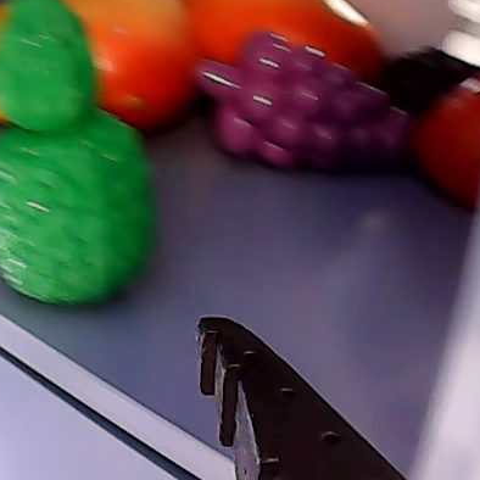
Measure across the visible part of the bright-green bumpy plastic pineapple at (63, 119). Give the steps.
Real size ≈ 7.0 cm
Endpoints: (63, 5), (63, 302)
Apparent size = 302 - 5 = 297 px
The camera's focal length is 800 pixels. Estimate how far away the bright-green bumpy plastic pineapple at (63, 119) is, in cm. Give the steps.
Distance = focal length × real size / apparent size = 800 × 7.0 / 297 = 18.9 cm
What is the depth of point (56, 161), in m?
0.180
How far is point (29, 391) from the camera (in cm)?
20.7
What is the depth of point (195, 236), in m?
0.243
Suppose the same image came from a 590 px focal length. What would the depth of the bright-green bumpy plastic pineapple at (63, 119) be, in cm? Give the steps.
Distance = focal length × real size / apparent size = 590 × 7.0 / 297 = 13.9 cm
